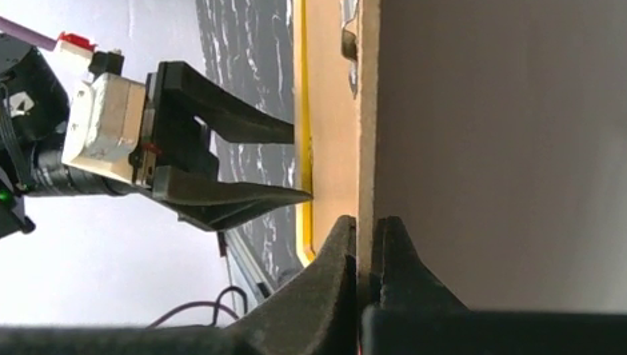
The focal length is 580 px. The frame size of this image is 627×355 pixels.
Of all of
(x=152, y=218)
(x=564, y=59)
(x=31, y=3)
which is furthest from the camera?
(x=152, y=218)

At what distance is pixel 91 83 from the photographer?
1.136 feet

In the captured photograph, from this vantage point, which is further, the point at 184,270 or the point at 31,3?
the point at 184,270

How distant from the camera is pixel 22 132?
412 millimetres

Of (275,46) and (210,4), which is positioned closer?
(275,46)

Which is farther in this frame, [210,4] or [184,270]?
[184,270]

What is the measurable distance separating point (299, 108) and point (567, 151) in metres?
0.256

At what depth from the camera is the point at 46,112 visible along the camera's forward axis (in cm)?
40.8

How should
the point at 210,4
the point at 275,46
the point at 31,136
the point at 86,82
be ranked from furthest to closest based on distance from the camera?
the point at 210,4 → the point at 275,46 → the point at 31,136 → the point at 86,82

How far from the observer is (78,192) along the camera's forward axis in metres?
0.444

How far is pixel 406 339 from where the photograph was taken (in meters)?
0.033

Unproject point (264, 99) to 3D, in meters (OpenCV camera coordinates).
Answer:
(-0.045, -0.078, 0.585)

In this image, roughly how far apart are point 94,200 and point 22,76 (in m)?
0.557

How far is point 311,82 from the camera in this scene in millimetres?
411

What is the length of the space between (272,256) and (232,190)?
294mm

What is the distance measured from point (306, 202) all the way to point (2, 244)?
2.054 feet

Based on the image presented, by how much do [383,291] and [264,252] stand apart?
0.653m

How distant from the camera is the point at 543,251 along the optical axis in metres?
0.227

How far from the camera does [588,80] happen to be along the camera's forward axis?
0.611 ft

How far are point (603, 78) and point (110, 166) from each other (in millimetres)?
286

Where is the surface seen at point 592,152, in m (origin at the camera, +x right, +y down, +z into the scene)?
(0.099, -0.009, 0.192)

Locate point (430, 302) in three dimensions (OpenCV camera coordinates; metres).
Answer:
(0.018, 0.019, 0.086)

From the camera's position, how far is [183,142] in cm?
42.1
